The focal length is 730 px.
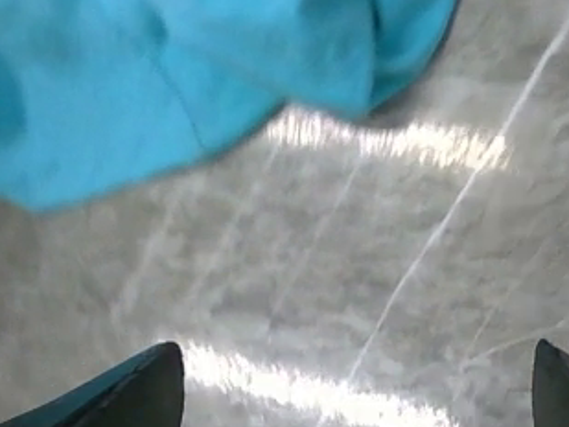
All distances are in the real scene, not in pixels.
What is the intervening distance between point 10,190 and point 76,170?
0.035m

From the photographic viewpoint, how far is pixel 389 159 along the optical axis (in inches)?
10.78

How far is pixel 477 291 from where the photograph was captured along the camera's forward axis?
255mm

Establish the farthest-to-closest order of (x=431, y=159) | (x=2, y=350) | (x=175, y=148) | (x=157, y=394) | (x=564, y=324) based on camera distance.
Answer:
(x=2, y=350), (x=175, y=148), (x=431, y=159), (x=564, y=324), (x=157, y=394)

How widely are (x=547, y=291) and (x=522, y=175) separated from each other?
0.042 meters

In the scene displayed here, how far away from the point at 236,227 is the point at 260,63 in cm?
7.4

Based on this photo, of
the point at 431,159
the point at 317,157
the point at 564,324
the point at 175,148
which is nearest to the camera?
the point at 564,324

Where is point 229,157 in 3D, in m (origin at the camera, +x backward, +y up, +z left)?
(-0.306, 0.023, 0.022)

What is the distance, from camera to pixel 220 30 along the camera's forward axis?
9.99 inches

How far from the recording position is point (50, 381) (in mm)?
345

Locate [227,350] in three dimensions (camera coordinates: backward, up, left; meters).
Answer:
(-0.302, -0.057, 0.023)

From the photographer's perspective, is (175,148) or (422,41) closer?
(422,41)

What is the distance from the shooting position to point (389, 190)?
0.896 ft

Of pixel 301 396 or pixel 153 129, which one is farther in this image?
pixel 153 129

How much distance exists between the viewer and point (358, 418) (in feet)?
0.898

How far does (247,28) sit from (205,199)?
86 mm

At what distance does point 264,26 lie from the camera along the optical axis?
24.4 cm

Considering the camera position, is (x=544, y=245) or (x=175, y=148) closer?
(x=544, y=245)

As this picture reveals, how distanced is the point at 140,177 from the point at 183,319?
6.4 cm

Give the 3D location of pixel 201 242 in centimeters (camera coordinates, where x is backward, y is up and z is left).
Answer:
(-31.0, -1.2, 3.4)

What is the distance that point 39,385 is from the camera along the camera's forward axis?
0.347 meters

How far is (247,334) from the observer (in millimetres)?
298

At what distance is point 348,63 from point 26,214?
0.184 meters
